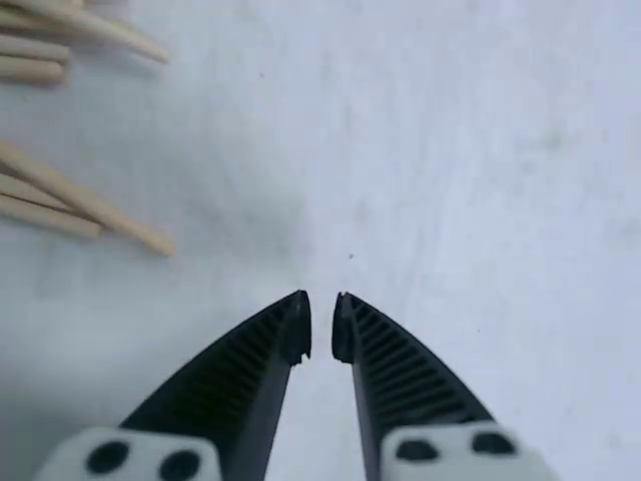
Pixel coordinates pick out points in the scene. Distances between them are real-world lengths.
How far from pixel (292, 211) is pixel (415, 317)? 7.0 centimeters.
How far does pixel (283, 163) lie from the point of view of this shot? 16.9 centimeters.
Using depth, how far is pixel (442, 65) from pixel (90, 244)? 14.6 centimeters.
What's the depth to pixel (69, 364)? 16.9 centimeters.
